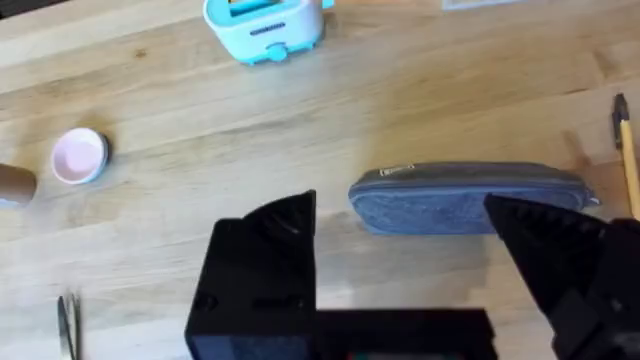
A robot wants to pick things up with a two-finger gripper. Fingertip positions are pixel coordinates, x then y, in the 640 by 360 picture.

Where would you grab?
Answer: [[72, 187], [97, 129]]

